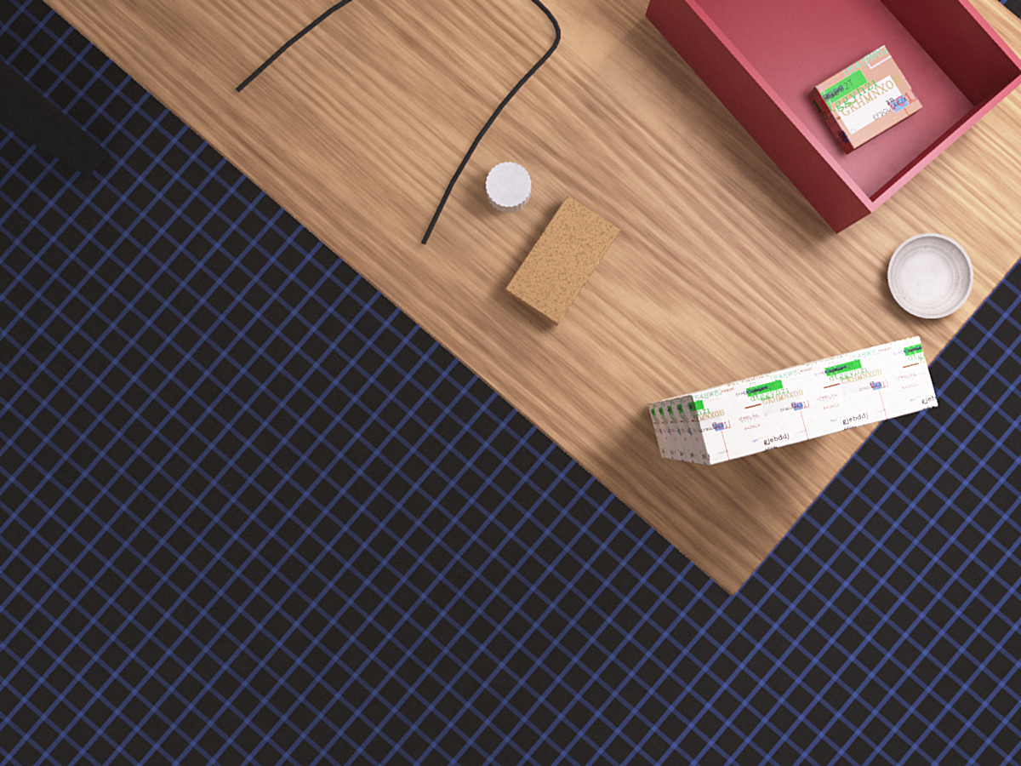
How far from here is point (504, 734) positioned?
206.7 cm

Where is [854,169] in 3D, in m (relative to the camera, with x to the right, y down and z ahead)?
(0.353, -0.219, 1.230)

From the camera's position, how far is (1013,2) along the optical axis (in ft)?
6.954

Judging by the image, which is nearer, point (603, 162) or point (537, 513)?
point (603, 162)

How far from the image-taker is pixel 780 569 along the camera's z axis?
6.819 ft

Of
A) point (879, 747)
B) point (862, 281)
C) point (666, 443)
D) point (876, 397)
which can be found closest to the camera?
point (876, 397)

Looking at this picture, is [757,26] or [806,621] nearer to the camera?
[757,26]

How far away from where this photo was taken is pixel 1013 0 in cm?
212.0

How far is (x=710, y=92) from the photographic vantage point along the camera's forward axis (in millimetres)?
1236

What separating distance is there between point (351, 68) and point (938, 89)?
1.983 feet

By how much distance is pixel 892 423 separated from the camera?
2.089 meters

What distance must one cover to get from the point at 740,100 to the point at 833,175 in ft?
0.423

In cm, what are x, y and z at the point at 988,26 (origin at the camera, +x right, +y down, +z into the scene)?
(44.5, -33.2, 111.7)

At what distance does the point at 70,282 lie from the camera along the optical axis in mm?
2100

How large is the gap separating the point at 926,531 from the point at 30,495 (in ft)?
5.115

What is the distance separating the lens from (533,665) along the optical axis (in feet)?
6.798

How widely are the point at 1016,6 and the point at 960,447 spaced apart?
787 millimetres

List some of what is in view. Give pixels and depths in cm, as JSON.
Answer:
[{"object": "box", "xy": [561, 260], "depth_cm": 120.2}, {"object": "bowl", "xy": [930, 276], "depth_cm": 122.4}]
